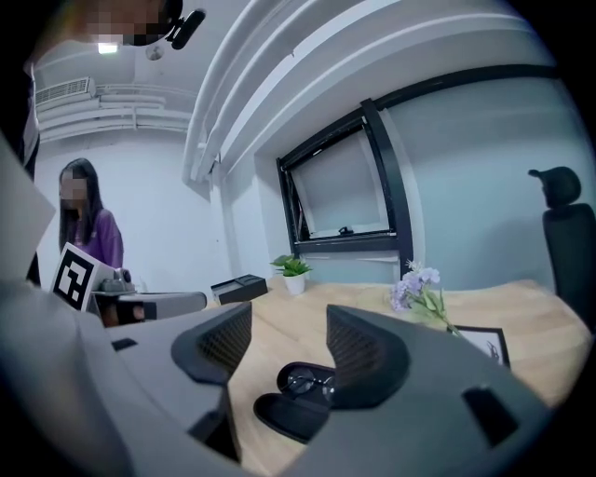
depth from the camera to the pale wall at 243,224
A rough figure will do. It's 1.4 m away.
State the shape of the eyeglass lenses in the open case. Round
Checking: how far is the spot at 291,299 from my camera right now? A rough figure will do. It's about 0.6 m away.
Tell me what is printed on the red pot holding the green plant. The pot holding the green plant is white, not red, and no print can be seen on it.
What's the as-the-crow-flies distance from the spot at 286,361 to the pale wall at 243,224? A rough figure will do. Around 1.3 m.
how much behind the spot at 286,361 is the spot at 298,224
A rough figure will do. Estimated 1.1 m.
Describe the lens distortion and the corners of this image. Wide fisheye view with dark corners
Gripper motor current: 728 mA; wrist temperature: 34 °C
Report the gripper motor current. The gripper motor current is 728 mA.
